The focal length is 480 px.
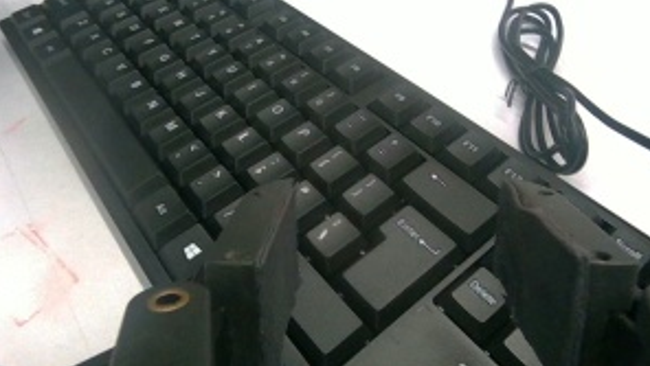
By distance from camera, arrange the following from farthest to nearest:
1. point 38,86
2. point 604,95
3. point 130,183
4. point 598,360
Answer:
point 38,86 > point 604,95 > point 130,183 > point 598,360

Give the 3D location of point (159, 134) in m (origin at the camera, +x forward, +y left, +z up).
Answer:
(0.198, 0.066, 0.019)

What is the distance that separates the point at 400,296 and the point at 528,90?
126mm

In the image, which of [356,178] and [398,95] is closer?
[356,178]

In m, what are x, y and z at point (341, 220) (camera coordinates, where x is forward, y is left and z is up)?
(0.157, -0.006, -0.012)

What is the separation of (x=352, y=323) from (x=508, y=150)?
86 millimetres

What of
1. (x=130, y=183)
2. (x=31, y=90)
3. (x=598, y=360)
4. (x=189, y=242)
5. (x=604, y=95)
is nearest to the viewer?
(x=598, y=360)

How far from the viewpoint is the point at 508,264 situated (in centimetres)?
9.2

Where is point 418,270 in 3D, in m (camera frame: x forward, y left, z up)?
(0.142, -0.028, -0.026)

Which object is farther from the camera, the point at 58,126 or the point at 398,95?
the point at 58,126

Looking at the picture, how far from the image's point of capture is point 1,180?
0.220 m

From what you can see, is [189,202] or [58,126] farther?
[58,126]

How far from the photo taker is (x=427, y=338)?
0.132m

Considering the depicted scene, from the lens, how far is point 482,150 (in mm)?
167

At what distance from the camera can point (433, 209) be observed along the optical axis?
0.155 metres

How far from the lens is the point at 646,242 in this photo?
5.41 inches

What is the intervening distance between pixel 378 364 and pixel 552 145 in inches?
4.25

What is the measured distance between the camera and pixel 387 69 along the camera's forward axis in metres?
0.209

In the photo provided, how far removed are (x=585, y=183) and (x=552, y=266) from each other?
0.125 meters

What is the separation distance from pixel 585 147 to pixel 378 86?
84 mm

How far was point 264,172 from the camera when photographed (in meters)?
0.175

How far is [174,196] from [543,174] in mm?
131

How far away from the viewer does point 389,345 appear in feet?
0.434
